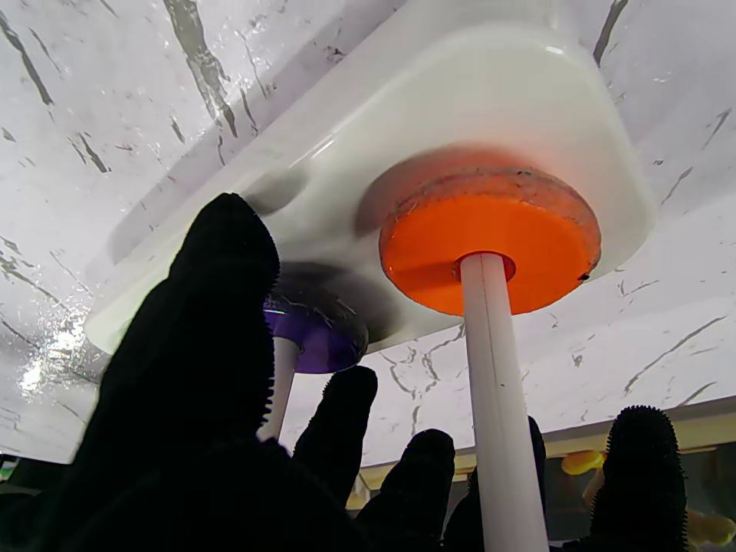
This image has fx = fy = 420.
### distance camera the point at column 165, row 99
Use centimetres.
12.6 cm

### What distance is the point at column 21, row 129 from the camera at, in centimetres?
14.0 cm

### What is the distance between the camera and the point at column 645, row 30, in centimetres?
9.7 cm

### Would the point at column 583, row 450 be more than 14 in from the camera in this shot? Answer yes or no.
Yes

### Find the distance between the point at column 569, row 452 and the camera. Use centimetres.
54.4 cm

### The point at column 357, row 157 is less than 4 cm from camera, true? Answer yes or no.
No

